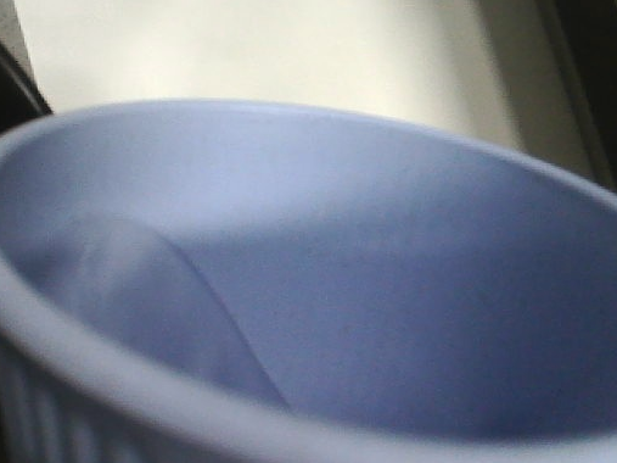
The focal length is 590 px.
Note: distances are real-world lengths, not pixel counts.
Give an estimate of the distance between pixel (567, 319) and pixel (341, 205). They're about 4.5 cm apart.
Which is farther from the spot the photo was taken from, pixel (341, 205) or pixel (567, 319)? Pixel (341, 205), I'd say.
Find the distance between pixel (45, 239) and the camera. I'd say 7.8 cm.
